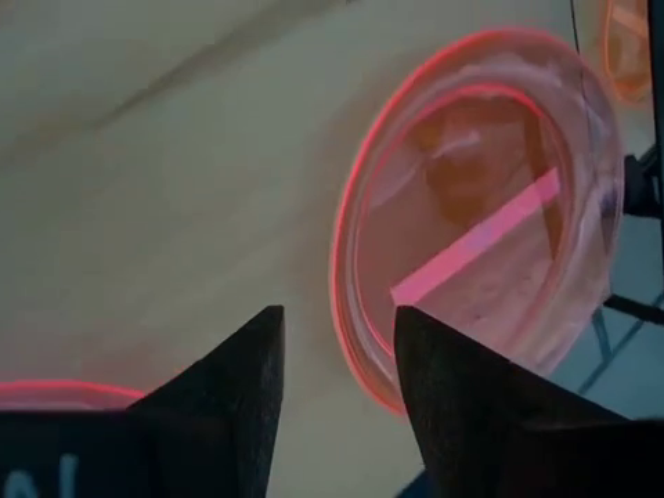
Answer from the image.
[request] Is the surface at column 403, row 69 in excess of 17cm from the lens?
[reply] yes
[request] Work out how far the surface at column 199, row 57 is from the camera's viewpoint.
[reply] Roughly 26.1cm from the viewpoint.
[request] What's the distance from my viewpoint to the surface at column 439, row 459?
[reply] Approximately 8.2cm.
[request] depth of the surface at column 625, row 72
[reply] That's 46.8cm.
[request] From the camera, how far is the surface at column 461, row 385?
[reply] I'd say 7.3cm.
